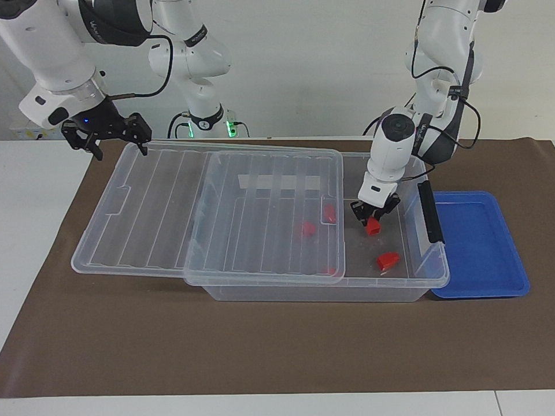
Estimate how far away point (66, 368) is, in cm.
80.6
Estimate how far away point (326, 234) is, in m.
0.82
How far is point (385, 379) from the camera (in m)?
0.80
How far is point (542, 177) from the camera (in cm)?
117.1
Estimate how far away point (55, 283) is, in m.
0.92
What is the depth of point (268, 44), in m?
1.61
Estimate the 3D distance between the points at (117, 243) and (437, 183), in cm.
91.2
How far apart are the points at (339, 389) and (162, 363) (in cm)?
40.7
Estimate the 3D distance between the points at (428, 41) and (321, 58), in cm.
99.8
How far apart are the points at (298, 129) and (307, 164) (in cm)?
113.8
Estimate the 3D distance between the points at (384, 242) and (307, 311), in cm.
29.5
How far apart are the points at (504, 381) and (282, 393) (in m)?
0.50
